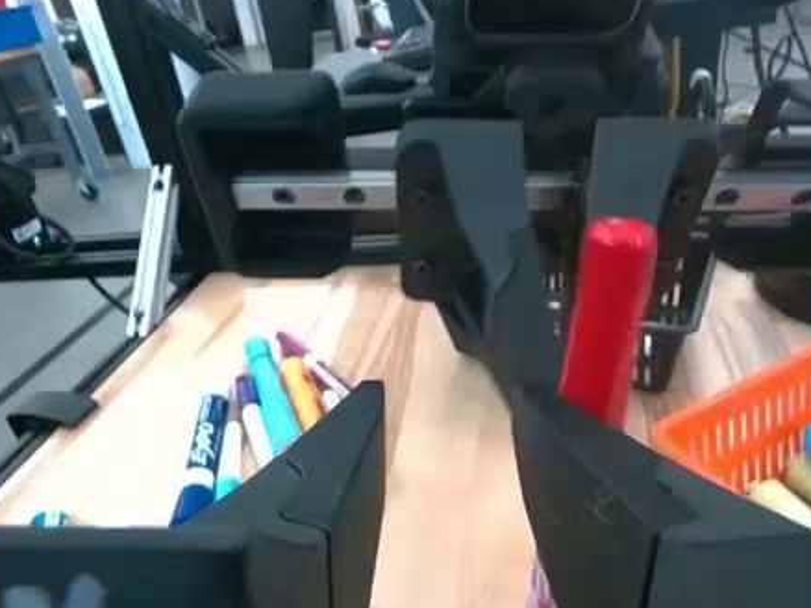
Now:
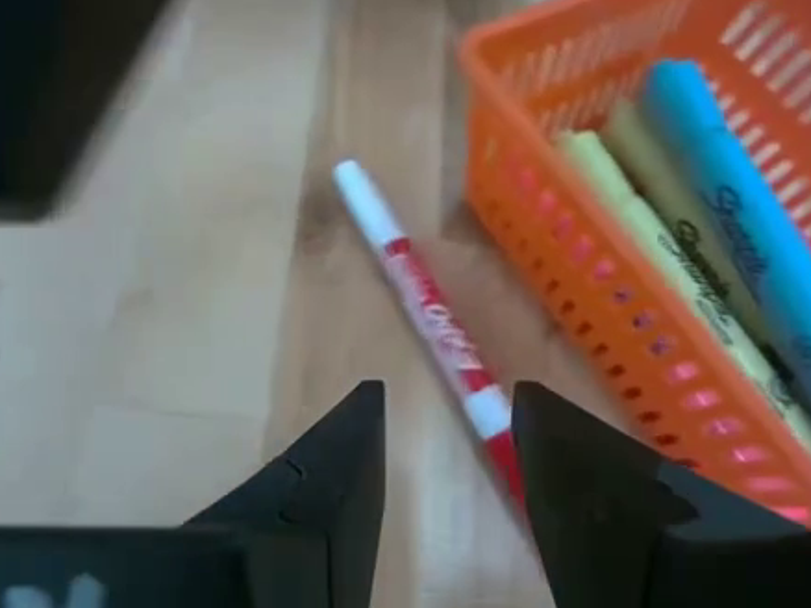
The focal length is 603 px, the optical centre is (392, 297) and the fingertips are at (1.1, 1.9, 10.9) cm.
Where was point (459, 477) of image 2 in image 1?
out of view
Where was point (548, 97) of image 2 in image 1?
[729, 458]
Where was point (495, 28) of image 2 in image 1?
[679, 418]
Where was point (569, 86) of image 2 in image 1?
[743, 449]
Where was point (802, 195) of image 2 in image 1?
out of view
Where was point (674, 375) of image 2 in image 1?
out of view
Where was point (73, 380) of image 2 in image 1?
out of view
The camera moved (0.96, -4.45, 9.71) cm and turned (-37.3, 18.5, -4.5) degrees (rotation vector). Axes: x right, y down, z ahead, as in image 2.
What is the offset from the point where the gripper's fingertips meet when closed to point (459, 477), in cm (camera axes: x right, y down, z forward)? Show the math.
Match in image 1: out of view, so can't triangulate
Estimated depth ≈ 15.5 cm
Right of the camera = (x − centre x) × depth / focal length = (459 − 392) × 15.5 / 603 = 1.7 cm
Down from the camera = (y − centre y) × depth / focal length = (477 − 297) × 15.5 / 603 = 4.6 cm
From the fingertips = (right, down, depth) − fingertips = (1.7, 4.6, 15.5) − (1.1, 1.9, 10.9) = (0.6, 2.7, 4.6) cm
Would closing now pinch that exact spot? no
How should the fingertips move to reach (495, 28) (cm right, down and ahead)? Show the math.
Match in image 1: (679, 418)
Lens distortion: small, but the shift is too small to rely on once the turn is undone
Estimated depth ≈ 14.1 cm
Right of the camera = (x − centre x) × depth / focal length = (495 − 392) × 14.1 / 603 = 2.4 cm
Down from the camera = (y − centre y) × depth / focal length = (28 − 297) × 14.1 / 603 = -6.3 cm
From the fingertips = (right, down, depth) − fingertips = (2.4, -6.3, 14.1) − (1.1, 1.9, 10.9) = (1.3, -8.2, 3.2) cm
Would closing now pinch that exact spot? no
